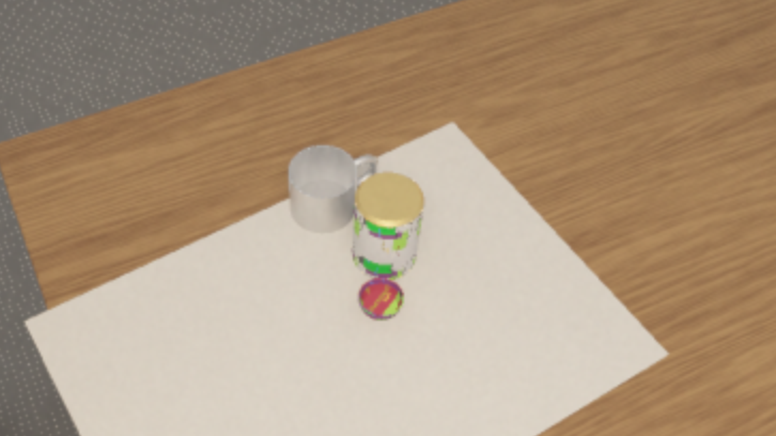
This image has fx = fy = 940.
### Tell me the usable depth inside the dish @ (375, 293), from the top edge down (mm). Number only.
17

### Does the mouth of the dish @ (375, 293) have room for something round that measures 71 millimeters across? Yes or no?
No.

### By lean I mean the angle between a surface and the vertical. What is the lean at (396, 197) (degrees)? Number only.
90

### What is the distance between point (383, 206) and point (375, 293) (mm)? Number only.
114

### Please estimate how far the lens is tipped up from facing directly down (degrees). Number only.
38

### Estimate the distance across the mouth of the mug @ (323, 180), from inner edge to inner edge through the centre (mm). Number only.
76

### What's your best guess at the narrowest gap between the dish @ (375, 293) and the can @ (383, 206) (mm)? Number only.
8

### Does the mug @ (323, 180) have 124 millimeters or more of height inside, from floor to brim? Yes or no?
No.

